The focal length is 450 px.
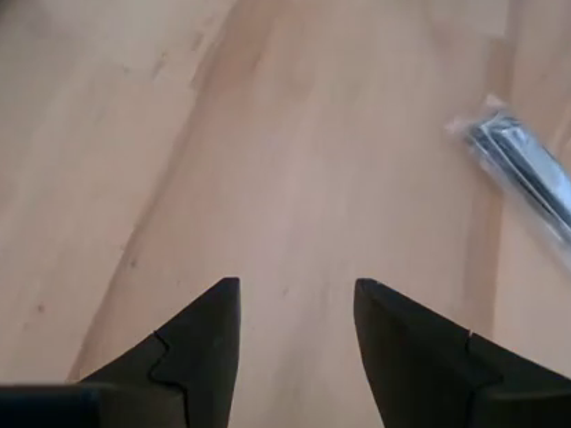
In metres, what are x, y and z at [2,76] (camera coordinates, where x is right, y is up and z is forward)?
(-0.117, 0.057, 0.177)

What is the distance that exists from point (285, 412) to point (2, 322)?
9.9 cm

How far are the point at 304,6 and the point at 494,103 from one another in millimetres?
103

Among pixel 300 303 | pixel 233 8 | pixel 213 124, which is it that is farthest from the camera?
pixel 233 8

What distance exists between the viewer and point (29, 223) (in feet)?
0.510

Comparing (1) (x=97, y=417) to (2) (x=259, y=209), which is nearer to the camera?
(1) (x=97, y=417)

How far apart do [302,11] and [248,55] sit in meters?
0.040

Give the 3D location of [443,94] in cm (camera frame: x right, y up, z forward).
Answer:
(7.4, 5.6, 21.4)

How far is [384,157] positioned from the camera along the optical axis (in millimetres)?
194

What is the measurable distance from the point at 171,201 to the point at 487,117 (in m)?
0.150

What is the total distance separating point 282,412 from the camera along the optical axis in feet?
0.481

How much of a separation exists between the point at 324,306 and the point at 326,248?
0.89 inches

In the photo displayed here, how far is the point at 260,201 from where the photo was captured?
176 millimetres

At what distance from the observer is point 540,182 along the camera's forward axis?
195mm

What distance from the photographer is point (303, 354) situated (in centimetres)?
15.5

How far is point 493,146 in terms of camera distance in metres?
0.199

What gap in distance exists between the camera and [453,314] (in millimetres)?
172

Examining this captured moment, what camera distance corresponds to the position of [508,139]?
0.197 m

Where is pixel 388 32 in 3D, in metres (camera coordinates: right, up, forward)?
(0.050, 0.089, 0.224)

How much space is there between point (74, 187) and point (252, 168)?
2.70 inches

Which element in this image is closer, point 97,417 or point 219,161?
point 97,417

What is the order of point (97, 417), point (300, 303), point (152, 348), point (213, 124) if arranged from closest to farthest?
point (97, 417), point (152, 348), point (300, 303), point (213, 124)

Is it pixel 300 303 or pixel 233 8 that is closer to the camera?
pixel 300 303
